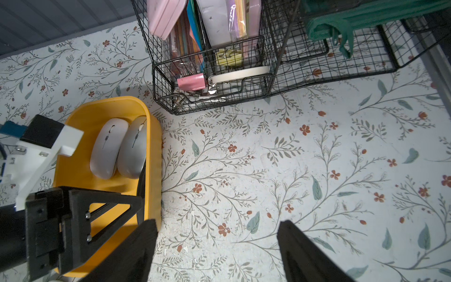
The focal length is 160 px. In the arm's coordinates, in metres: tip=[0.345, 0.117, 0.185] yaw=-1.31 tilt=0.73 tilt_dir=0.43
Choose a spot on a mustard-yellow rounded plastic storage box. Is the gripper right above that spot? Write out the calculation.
Mustard-yellow rounded plastic storage box: pixel (93, 114)
Spot straight below the gripper: (235, 198)
Gap right in the image: about -0.258 m
Gap up in the image: about 0.138 m
Image right, in the arm's axes = (cos(yaw), sin(yaw)) = (cos(-1.31), sin(-1.31)) = (0.258, -0.966)
Image up, in the arm's axes = (-sin(yaw), cos(yaw)) = (0.966, 0.258)
Move = gap right * image right + gap up * image up = -0.258 * (0.258, -0.966) + 0.138 * (0.966, 0.258) = (0.067, 0.285) m
Goal = tip + move = (0.345, 0.117) + (0.067, 0.285) = (0.412, 0.402) m
Distance to move = sqrt(0.067^2 + 0.285^2) = 0.293 m
Lined up (within 0.02 m)? 0.293 >= 0.02, so no
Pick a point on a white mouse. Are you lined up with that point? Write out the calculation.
White mouse: pixel (108, 141)
Spot straight below the gripper: (235, 198)
Gap right in the image: about -0.232 m
Gap up in the image: about 0.092 m
Image right, in the arm's axes = (cos(yaw), sin(yaw)) = (cos(-1.31), sin(-1.31)) = (0.258, -0.966)
Image up, in the arm's axes = (-sin(yaw), cos(yaw)) = (0.966, 0.258)
Move = gap right * image right + gap up * image up = -0.232 * (0.258, -0.966) + 0.092 * (0.966, 0.258) = (0.029, 0.248) m
Goal = tip + move = (0.345, 0.117) + (0.029, 0.248) = (0.374, 0.365) m
Distance to move = sqrt(0.029^2 + 0.248^2) = 0.250 m
Lined up (within 0.02 m)? 0.250 >= 0.02, so no
